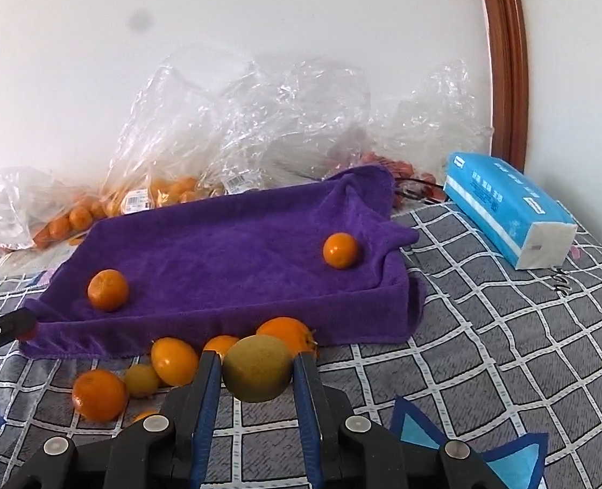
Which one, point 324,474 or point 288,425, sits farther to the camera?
point 288,425

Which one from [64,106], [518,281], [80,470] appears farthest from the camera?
[64,106]

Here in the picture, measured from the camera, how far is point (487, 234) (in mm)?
312

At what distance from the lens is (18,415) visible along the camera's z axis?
16.8cm

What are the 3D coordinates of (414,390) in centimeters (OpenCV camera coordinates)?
(7.6, 9.1, 19.0)

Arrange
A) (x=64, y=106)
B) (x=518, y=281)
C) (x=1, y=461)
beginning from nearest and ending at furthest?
(x=1, y=461), (x=518, y=281), (x=64, y=106)

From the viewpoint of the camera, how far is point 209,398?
0.279 ft

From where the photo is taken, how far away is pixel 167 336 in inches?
8.68

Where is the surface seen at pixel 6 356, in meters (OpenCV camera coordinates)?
(-0.295, 0.107, 0.221)

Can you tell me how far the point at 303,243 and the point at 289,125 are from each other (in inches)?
6.14

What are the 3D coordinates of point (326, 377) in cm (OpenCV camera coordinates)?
(1.9, 8.7, 20.6)

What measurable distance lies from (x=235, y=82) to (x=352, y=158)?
219 millimetres

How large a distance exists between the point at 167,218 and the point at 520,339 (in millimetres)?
393

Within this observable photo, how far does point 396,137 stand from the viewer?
465 millimetres

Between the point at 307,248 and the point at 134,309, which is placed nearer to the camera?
the point at 134,309

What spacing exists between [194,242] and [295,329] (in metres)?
0.211

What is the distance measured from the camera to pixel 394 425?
0.170 meters

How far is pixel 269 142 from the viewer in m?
0.401

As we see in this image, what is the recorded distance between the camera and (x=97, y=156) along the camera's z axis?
1.647 feet

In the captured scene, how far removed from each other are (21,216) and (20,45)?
1.159 ft

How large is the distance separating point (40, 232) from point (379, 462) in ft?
1.822

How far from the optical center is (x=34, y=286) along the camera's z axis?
328mm

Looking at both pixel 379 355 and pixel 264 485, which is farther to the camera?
pixel 379 355
